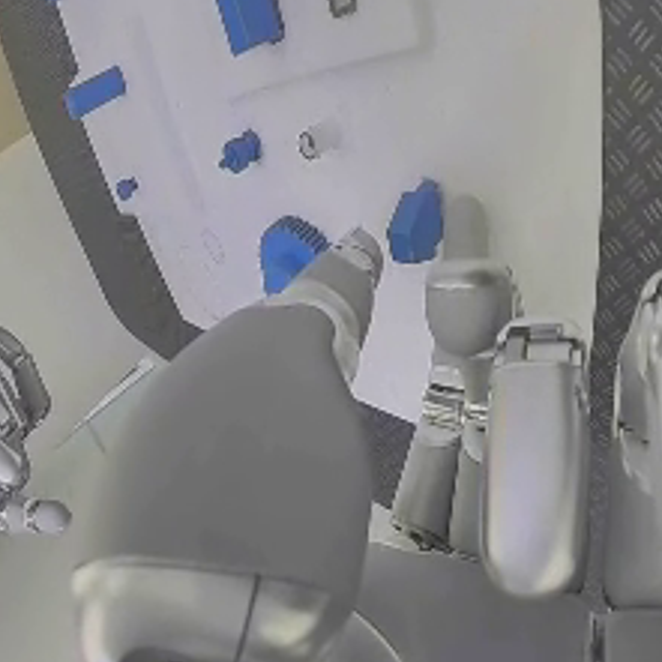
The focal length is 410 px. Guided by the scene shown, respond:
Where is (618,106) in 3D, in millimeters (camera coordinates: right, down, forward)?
(79, -50, 88)

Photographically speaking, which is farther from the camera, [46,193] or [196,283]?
[46,193]

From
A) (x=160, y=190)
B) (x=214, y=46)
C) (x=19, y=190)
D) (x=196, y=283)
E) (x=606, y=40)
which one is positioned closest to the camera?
(x=606, y=40)

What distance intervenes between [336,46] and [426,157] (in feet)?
0.146

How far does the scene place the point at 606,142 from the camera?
0.096m

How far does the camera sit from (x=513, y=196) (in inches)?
4.85

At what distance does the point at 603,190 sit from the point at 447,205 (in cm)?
5.5

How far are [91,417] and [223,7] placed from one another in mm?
1747

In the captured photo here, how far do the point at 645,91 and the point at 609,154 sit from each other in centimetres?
1.9

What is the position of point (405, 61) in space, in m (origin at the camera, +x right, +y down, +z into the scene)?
(0.023, -0.070, 0.120)

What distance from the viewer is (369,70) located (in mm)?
131

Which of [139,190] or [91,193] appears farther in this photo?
[91,193]

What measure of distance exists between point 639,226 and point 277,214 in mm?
171

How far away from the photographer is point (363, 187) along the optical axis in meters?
0.165

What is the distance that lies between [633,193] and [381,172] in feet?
0.301

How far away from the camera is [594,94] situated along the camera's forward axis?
9.0 cm

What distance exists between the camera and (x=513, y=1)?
0.089m

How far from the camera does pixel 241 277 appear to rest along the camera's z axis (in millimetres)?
282

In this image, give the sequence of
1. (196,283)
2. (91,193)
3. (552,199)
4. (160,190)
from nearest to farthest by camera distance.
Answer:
1. (552,199)
2. (160,190)
3. (196,283)
4. (91,193)

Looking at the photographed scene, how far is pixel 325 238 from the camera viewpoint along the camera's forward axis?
198 millimetres

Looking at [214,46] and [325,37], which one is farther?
[214,46]

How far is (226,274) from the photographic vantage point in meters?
0.297

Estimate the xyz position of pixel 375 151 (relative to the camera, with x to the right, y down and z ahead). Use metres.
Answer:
(0.017, -0.055, 0.150)
